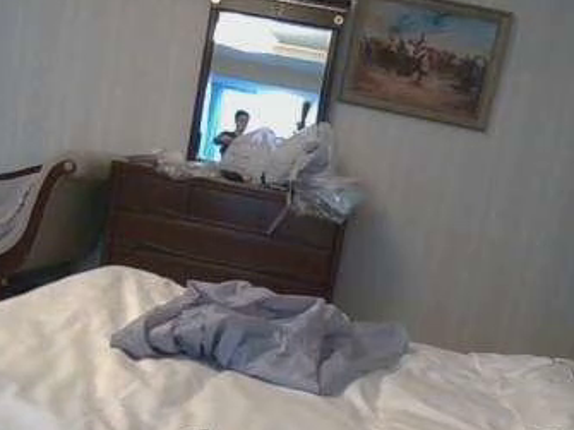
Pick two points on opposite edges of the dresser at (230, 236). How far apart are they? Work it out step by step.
Real size ≈ 112.0 cm
Edge pixels: (111, 212), (337, 259)
Apparent size = sqrt((337 - 111)^2 + (259 - 212)^2) = 231 px
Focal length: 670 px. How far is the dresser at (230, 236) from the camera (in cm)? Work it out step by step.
Depth = focal length * real size / apparent size = 670 * 112.0 / 231 = 324.8 cm
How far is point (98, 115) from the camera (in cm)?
369.2
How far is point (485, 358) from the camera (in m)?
1.740
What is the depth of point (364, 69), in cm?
355.2
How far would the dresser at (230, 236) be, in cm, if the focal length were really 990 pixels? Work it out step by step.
Depth = focal length * real size / apparent size = 990 * 112.0 / 231 = 480.0 cm
